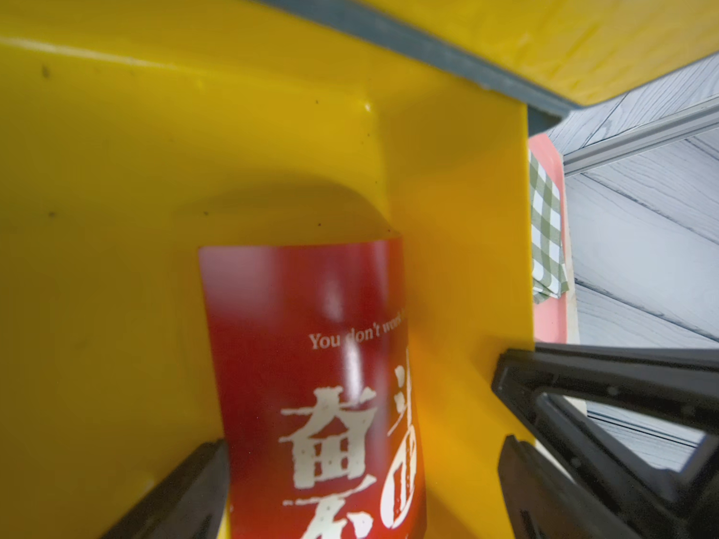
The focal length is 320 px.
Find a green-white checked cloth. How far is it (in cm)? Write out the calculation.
Position in the image: (549, 273)
Opposite edges: (546, 172), (551, 296)
Apparent size = sqrt((551 - 546)**2 + (296 - 172)**2) = 124 px
True size ~ 16.3 cm
Distance = focal length * true size / apparent size = 320 * 16.3 / 124 = 42.1 cm
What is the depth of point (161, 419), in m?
0.085
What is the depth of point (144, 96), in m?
0.078
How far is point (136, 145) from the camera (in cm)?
7.9
